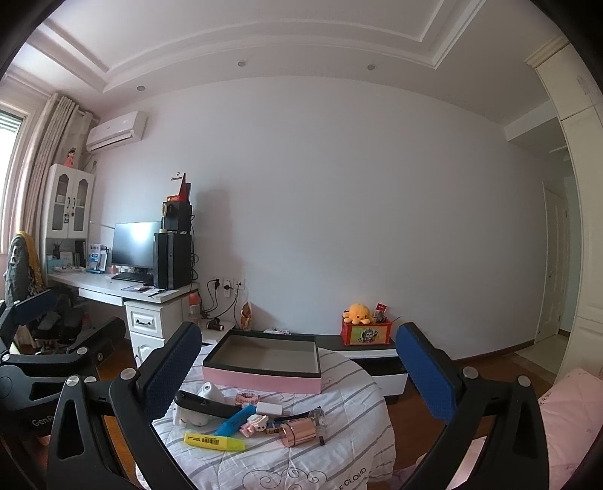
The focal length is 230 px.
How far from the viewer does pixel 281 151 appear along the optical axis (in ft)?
5.371

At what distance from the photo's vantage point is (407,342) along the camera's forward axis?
0.096 metres

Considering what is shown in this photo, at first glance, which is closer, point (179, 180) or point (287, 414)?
point (287, 414)

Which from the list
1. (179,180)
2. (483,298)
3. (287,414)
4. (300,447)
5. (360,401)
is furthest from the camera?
(483,298)

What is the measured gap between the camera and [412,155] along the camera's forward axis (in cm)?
161.8

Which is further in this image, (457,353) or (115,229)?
(457,353)

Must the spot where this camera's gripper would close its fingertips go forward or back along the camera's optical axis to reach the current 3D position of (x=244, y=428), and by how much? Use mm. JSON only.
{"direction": "forward", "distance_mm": 180}

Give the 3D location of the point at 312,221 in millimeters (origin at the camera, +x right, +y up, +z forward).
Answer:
(117, 266, 1637)

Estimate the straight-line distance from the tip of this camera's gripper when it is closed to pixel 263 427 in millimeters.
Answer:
326

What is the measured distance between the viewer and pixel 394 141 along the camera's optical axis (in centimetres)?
162.0

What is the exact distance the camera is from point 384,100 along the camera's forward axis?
161.0 cm

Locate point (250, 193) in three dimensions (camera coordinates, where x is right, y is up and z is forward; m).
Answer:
(-0.336, 0.477, 1.642)

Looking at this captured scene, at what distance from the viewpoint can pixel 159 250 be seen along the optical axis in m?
1.306

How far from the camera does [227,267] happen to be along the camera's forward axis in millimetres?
1651

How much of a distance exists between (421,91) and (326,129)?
110.5 cm

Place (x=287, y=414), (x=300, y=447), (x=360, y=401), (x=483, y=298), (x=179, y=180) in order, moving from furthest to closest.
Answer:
(x=483, y=298), (x=179, y=180), (x=360, y=401), (x=287, y=414), (x=300, y=447)

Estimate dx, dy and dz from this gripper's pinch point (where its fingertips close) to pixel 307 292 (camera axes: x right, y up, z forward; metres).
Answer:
(0.078, -0.204, 1.515)

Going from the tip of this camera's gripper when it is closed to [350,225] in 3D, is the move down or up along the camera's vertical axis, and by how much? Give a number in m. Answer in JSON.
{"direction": "up", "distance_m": 0.270}

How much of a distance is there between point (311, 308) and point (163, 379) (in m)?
1.619

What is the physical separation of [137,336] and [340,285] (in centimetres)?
142.3

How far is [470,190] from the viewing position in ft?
5.282

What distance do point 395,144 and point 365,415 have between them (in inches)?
74.50

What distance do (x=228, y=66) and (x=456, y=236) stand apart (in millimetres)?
2425

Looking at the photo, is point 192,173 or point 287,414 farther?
point 192,173

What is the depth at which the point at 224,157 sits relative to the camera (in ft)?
5.401

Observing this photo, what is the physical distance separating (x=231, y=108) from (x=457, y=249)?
2267 mm

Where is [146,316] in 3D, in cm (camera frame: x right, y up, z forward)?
(-87.5, -33.5, 112.2)
